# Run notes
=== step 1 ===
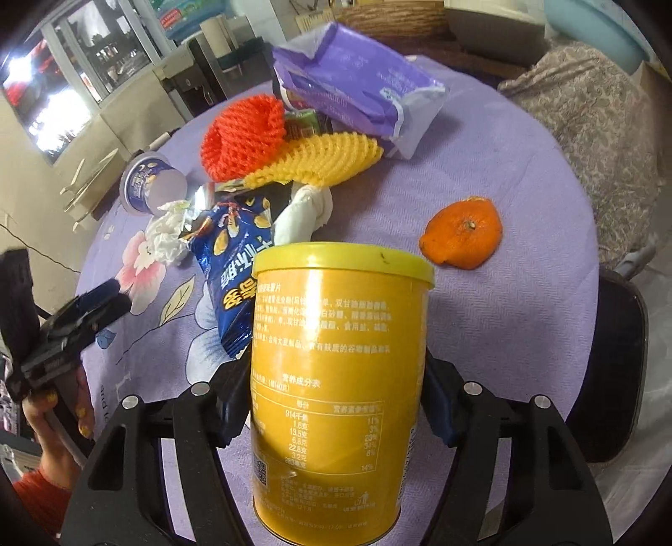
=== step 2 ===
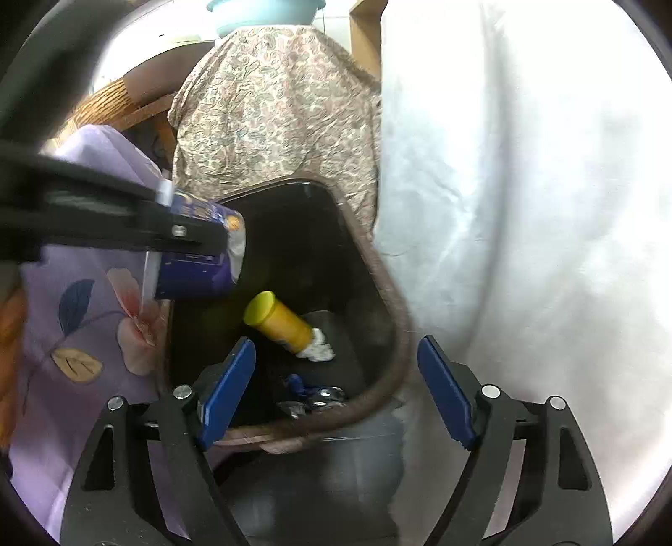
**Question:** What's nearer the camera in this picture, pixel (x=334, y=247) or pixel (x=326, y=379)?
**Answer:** Pixel (x=334, y=247)

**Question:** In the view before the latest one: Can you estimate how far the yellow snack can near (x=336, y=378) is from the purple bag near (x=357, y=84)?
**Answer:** 8.8 inches

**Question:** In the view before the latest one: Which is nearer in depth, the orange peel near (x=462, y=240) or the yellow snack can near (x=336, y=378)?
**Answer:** The yellow snack can

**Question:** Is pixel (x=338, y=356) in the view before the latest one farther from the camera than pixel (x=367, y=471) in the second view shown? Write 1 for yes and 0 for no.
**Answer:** 0

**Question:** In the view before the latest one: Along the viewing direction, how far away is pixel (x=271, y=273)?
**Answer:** 3.1 inches

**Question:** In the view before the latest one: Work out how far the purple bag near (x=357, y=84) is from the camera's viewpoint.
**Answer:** 7.1 inches

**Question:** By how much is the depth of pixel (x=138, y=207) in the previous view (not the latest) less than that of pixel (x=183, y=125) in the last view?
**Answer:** 10.7 inches

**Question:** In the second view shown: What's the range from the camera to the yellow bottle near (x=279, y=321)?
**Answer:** 16.4 inches

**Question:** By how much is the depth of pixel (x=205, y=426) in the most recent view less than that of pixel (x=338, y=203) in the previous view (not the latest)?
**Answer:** 5.7 inches

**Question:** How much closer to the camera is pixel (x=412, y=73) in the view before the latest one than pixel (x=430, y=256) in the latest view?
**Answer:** 4.5 inches

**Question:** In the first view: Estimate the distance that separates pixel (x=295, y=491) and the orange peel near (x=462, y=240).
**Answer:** 5.8 inches

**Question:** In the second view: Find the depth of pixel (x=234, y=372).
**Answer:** 3.4 inches

